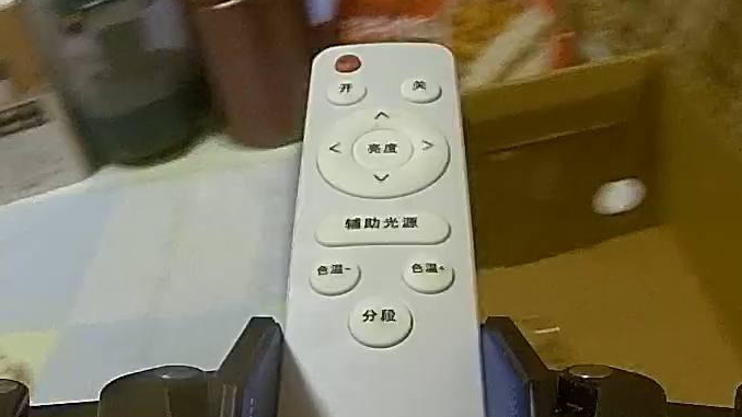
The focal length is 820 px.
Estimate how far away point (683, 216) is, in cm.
47.6
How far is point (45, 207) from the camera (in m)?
0.700
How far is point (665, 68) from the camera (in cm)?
45.2
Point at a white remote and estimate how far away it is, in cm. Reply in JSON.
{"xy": [383, 248], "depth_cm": 15.1}
